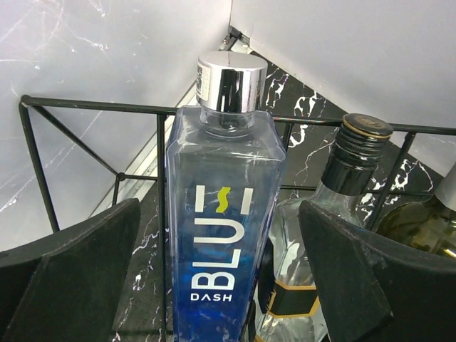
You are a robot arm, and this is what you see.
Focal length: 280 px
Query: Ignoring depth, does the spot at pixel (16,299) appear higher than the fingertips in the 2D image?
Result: no
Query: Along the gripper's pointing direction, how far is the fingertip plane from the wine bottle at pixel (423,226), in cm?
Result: 2.1 cm
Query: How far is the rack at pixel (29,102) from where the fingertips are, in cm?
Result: 13.3 cm
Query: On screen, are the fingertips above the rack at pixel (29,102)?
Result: no
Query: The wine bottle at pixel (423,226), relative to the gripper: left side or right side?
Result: right
